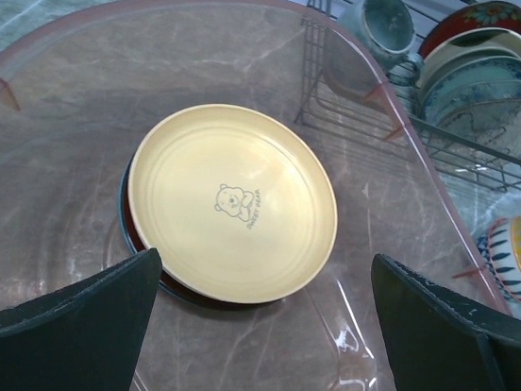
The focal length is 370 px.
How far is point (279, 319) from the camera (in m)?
0.38
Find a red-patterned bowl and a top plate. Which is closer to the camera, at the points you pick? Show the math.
Red-patterned bowl: at (495, 13), depth: about 49.2 cm
Top plate: at (230, 195), depth: about 36.2 cm
Comparison: 36.2 < 49.2
Answer: top plate
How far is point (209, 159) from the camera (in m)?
0.36
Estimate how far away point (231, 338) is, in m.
0.35
